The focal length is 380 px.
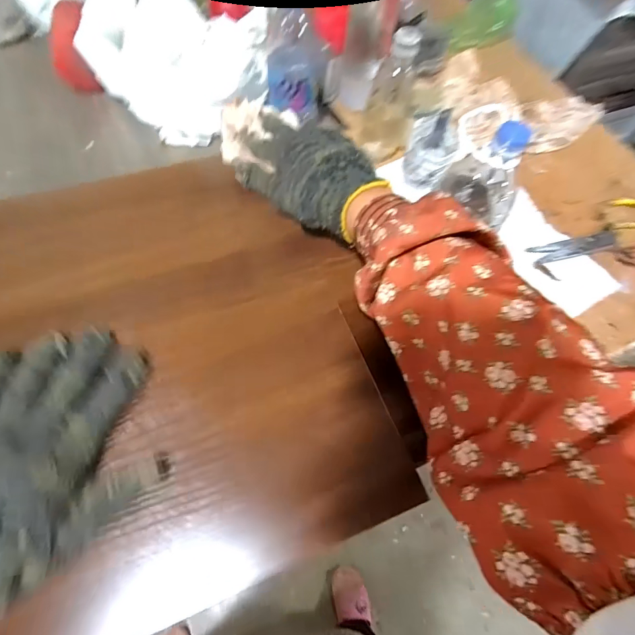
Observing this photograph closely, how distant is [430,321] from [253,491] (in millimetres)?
162

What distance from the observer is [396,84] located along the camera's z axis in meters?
0.484

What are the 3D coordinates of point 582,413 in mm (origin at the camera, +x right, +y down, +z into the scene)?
(120, 44, 173)

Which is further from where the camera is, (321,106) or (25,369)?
(321,106)

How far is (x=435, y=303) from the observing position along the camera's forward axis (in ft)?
0.765

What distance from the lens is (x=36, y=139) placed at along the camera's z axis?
0.539 m

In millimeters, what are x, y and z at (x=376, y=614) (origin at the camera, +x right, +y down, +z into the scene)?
(159, 800, 1029)

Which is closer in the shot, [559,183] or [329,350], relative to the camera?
[329,350]

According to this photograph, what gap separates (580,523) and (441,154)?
1.509 ft

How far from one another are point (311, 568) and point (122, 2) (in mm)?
1267

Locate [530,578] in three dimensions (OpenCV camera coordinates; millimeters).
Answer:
(85, 104, 153)

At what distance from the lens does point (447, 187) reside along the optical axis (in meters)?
0.452

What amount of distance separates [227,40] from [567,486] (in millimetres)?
674

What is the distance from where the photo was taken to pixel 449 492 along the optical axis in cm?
19.3

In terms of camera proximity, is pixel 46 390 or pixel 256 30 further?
pixel 256 30

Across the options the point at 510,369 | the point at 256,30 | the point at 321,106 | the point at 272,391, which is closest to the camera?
the point at 510,369

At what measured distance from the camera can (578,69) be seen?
38.94 inches

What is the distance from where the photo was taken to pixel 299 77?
49.3 centimetres

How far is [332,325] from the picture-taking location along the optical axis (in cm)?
30.4

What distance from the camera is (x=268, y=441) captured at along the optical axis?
266 millimetres

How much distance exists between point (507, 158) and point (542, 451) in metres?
0.328

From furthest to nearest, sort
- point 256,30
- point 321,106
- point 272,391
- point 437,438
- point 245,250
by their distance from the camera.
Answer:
point 321,106
point 256,30
point 245,250
point 272,391
point 437,438

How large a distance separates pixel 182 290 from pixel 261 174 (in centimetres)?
12.7
